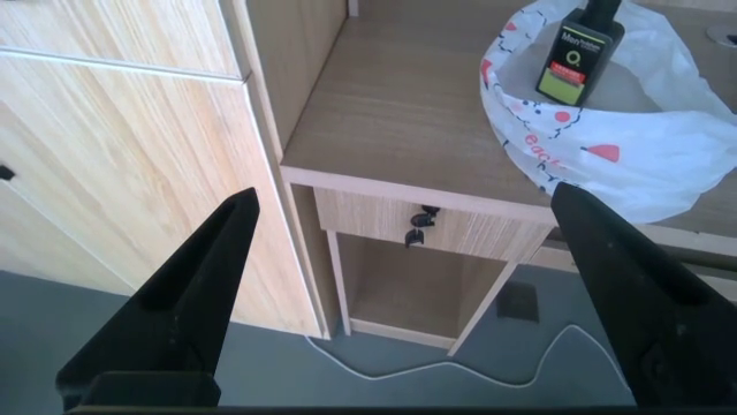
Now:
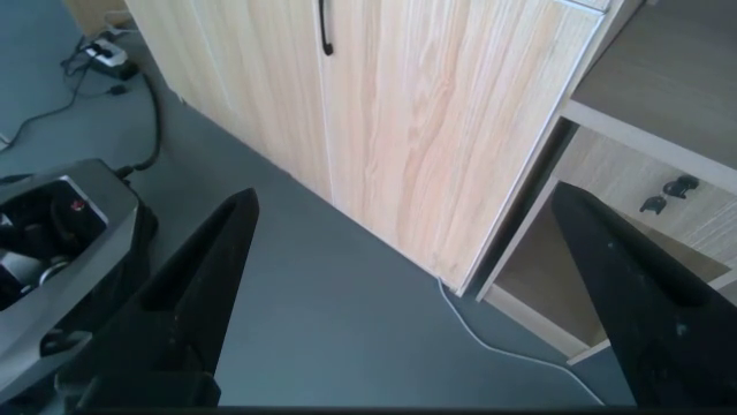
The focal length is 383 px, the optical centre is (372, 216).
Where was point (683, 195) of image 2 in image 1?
[431, 222]
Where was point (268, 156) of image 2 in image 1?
[53, 278]
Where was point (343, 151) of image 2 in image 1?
[120, 258]
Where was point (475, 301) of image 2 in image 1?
[345, 336]
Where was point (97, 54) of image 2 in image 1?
out of view
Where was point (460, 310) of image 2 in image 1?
[333, 353]
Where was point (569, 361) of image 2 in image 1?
[449, 353]
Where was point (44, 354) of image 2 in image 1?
out of view
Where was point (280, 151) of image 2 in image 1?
[60, 272]
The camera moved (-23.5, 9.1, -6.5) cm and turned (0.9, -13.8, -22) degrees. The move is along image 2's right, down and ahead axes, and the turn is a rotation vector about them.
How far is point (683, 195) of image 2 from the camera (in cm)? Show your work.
Same point in image 1: (431, 222)
Lens distortion: small
Corrected for the turn = (431, 222) rotated by (-0.9, 13.8, 22) degrees = (520, 270)
Parallax in x = 520 − 683 = -163 px
Pixels from centre = 520 − 372 = 148 px
Depth = (focal length × move right − pixels from centre × move ahead) / parallax = (383 × (-23.5) − 148 × (-6.5)) / (-163) = (-9000.5 − (-962)) / (-163) = -8038.5 / (-163) = 49.3 cm
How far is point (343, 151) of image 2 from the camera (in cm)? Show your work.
Same point in image 1: (120, 258)
Lens distortion: small
Corrected for the turn = (120, 258) rotated by (-0.9, 13.8, 22) degrees = (235, 189)
Parallax in x = 235 − 343 = -108 px
Pixels from centre = 235 − 372 = -137 px
Depth = (focal length × move right − pixels from centre × move ahead) / parallax = (383 × (-23.5) − (-137) × (-6.5)) / (-108) = (-9000.5 − 890.5) / (-108) = -9891 / (-108) = 91.6 cm
